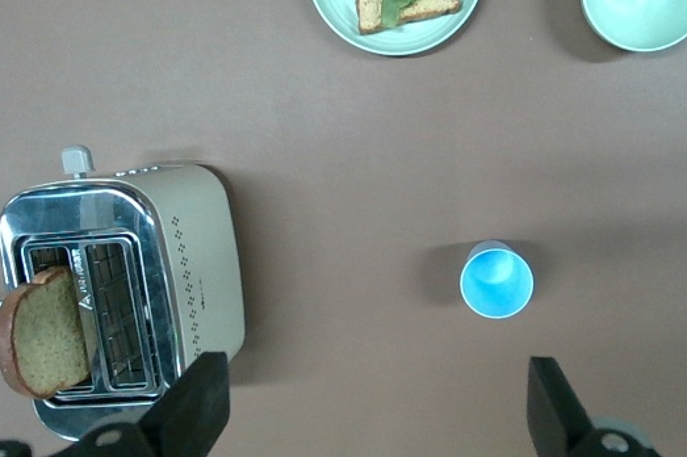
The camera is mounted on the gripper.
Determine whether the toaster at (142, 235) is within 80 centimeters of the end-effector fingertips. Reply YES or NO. YES
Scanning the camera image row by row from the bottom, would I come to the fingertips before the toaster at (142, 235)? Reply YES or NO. YES
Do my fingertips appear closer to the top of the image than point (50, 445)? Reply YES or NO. YES
